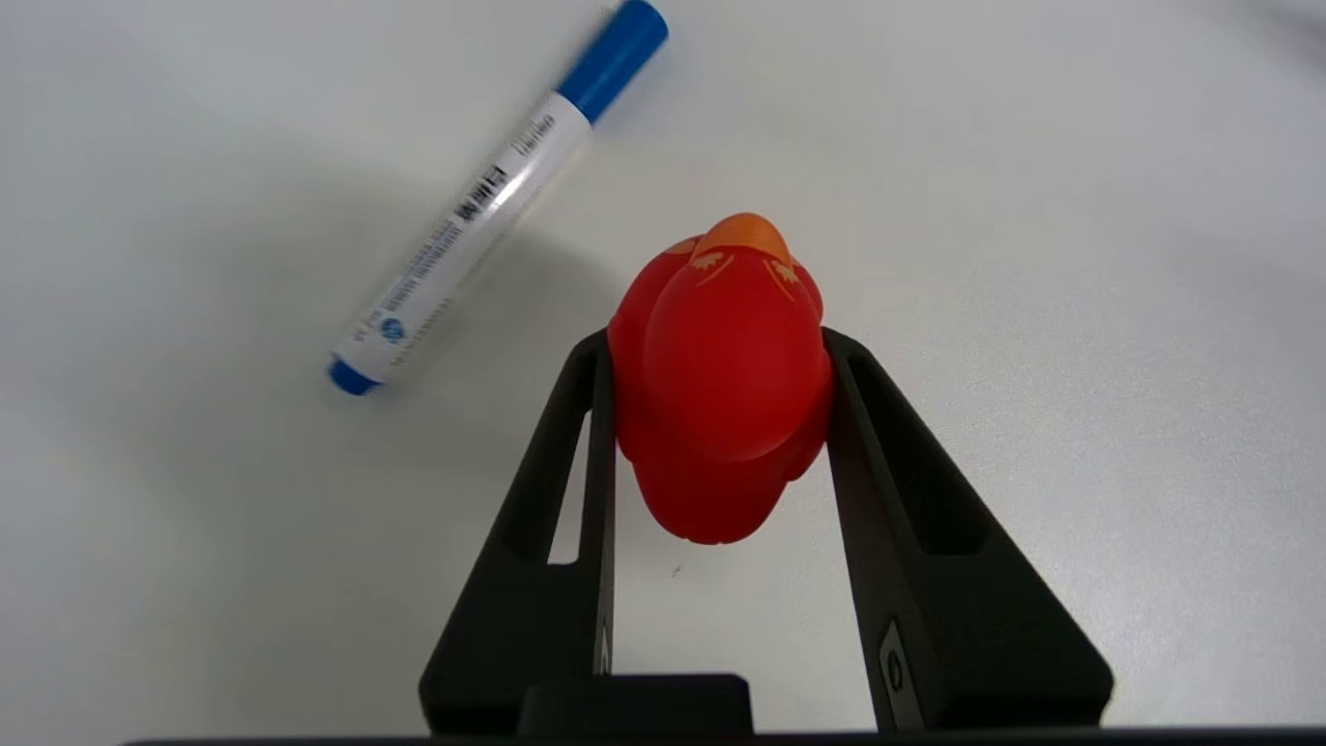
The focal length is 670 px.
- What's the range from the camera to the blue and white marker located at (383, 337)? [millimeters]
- About 192 millimetres.
